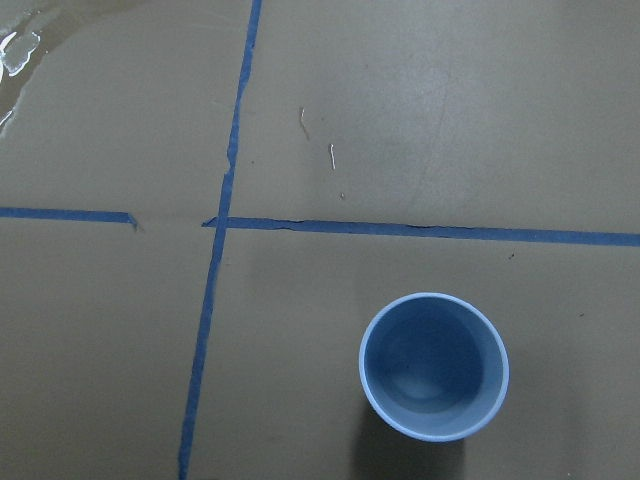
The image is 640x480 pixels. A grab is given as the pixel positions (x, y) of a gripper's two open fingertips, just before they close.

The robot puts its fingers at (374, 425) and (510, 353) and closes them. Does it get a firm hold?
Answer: Yes

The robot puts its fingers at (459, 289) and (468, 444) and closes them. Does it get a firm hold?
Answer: Yes

